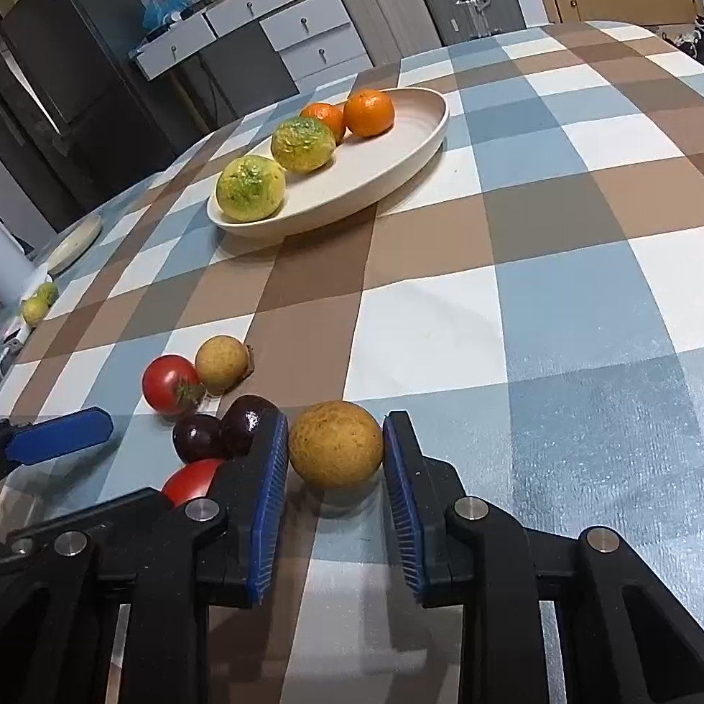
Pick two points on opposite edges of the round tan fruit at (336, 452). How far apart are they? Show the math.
Actual span ≈ 2.5 cm
Edges: (336, 401), (336, 486)
Span in pixels = 486 - 401 = 85 px
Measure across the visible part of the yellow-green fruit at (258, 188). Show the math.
Actual span ≈ 4.8 cm
Edges: (216, 188), (284, 188)
Span in pixels = 284 - 216 = 68 px
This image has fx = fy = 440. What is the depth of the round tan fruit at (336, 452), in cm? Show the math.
Distance from the camera = focal length * actual span / span in pixels = 440 * 2.5 / 85 = 12.9 cm
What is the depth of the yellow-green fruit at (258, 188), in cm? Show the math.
Distance from the camera = focal length * actual span / span in pixels = 440 * 4.8 / 68 = 31.1 cm
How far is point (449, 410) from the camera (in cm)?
15.4
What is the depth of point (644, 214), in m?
0.171
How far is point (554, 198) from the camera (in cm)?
20.7
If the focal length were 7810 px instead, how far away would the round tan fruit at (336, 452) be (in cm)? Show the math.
Distance from the camera = focal length * actual span / span in pixels = 7810 * 2.5 / 85 = 229.7 cm
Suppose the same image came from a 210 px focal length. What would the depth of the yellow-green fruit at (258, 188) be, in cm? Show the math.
Distance from the camera = focal length * actual span / span in pixels = 210 * 4.8 / 68 = 14.8 cm
